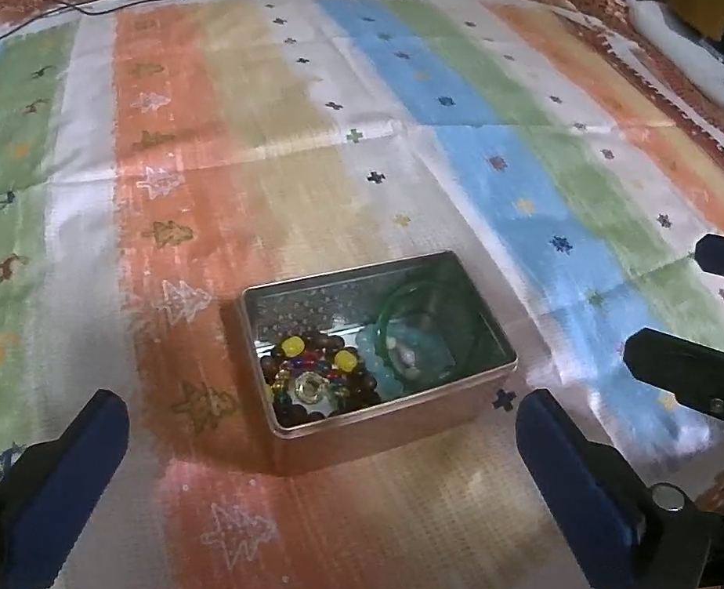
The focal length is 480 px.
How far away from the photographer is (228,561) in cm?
22.1

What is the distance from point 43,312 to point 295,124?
298 millimetres

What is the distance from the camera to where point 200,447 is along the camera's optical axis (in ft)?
0.85

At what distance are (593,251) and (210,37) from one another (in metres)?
0.53

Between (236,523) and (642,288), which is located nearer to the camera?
(236,523)

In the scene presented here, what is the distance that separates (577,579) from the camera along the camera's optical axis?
0.23 metres

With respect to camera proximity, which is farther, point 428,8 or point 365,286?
point 428,8

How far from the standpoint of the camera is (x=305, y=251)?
37.2 cm

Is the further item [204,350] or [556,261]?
[556,261]

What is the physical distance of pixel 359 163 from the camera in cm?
43.8

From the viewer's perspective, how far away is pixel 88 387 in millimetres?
264

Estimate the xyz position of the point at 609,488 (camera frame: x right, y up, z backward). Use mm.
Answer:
(46, -36, -76)

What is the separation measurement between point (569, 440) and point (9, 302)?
36.1 cm

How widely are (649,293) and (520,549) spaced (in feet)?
0.93

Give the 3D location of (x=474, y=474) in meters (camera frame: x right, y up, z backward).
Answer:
(0.069, -0.109, -0.274)

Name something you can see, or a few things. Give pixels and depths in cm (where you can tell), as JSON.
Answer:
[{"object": "open metal tin", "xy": [376, 436], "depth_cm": 25.8}, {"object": "green bangle", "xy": [431, 310]}, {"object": "striped mat", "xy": [235, 138], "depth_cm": 43.5}]

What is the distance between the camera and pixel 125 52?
498mm

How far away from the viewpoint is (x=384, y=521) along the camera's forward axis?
0.820 ft
